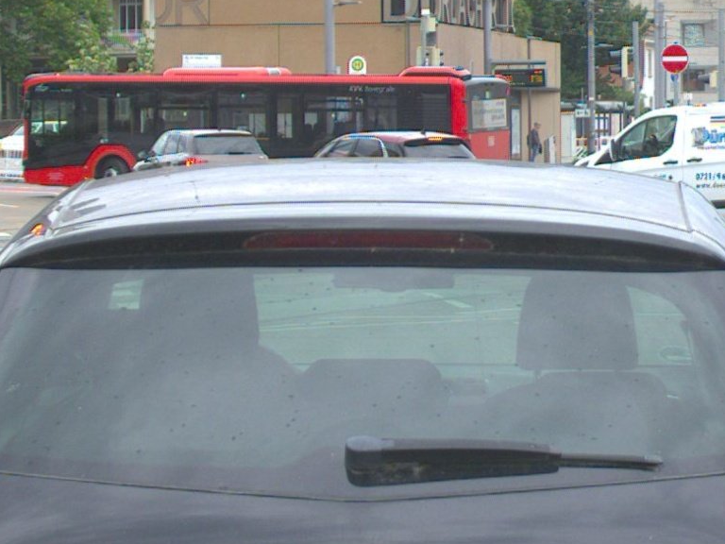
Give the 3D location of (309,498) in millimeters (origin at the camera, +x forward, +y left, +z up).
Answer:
(4348, 71, -301)

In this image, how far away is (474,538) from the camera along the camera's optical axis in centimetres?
427

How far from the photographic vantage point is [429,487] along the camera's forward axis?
4330mm

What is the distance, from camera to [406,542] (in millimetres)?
4278

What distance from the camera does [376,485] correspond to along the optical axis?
428cm

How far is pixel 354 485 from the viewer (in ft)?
14.2

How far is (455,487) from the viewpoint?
4.33 m

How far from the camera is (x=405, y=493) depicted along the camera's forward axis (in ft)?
14.0

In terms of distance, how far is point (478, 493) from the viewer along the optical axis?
432cm

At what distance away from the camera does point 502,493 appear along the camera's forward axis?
14.2 feet
